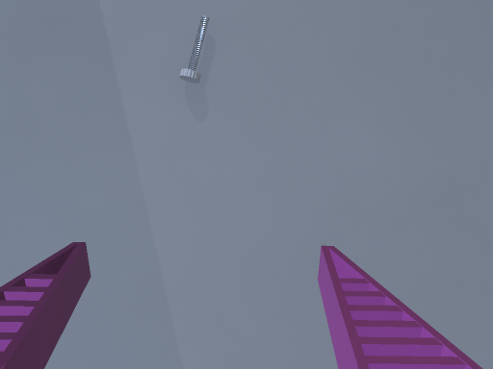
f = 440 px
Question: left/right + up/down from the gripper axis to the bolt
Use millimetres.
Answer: 5 millimeters to the left and 49 millimeters up.

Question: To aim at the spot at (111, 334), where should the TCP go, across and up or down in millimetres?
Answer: 35 millimeters to the left and 42 millimeters down.

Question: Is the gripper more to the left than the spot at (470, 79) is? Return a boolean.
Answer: True

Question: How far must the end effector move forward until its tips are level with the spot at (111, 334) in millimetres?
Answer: 17 millimeters.

